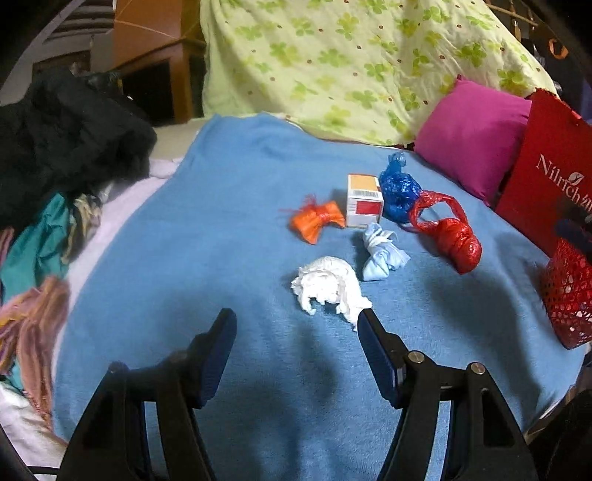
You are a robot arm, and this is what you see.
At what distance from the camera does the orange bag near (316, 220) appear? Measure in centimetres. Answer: Depth: 28.9 centimetres.
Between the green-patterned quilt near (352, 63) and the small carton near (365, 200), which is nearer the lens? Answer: The small carton, it seems.
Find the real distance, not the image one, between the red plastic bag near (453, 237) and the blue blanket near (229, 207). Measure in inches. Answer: The distance is about 12.5 inches.
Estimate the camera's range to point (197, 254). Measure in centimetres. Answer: Approximately 26.1 centimetres.
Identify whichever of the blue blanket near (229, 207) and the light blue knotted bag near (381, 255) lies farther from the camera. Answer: Looks like the blue blanket.
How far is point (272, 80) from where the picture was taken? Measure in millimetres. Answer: About 678 millimetres from the camera.
